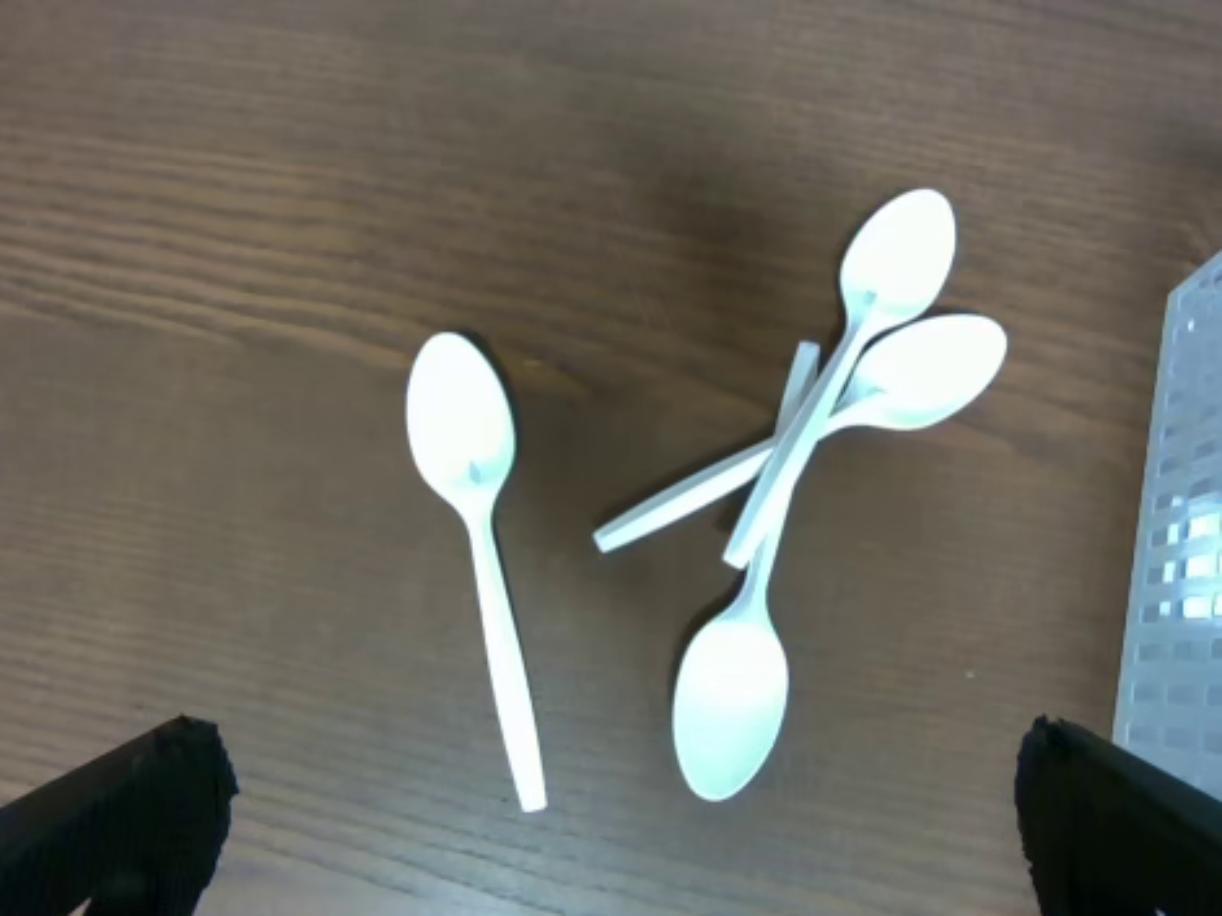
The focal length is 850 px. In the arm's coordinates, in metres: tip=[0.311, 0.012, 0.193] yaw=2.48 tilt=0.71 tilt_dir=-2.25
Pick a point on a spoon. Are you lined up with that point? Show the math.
Spoon: pixel (460, 424)
Where the gripper would land if lowered straight down: (594, 716)
Error right in the picture ≈ -0.049 m
Error up in the picture ≈ 0.101 m
Picture right, in the arm's axes = (cos(yaw), sin(yaw)) = (cos(2.48), sin(2.48)) = (-0.789, 0.614)
Picture up, in the arm's axes = (-sin(yaw), cos(yaw)) = (-0.614, -0.789)
Move = error right · picture right + error up · picture up = -0.049 · (-0.789, 0.614) + 0.101 · (-0.614, -0.789) = (-0.023, -0.110) m
New position = tip + move = (0.311, 0.012) + (-0.023, -0.110) = (0.288, -0.098) m
Distance to move = √((-0.023)² + (-0.110)²) = 0.112 m
Lined up (within 0.02 m)? 0.112 ≥ 0.02, so no
